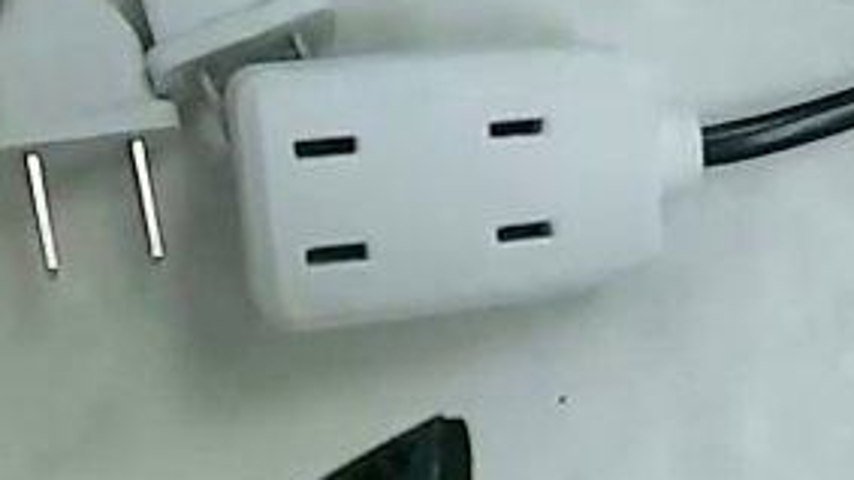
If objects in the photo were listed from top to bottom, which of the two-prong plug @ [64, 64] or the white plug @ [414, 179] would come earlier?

the two-prong plug

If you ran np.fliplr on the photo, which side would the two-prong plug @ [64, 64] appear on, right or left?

right

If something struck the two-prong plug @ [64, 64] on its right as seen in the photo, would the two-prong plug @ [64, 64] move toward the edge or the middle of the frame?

the edge

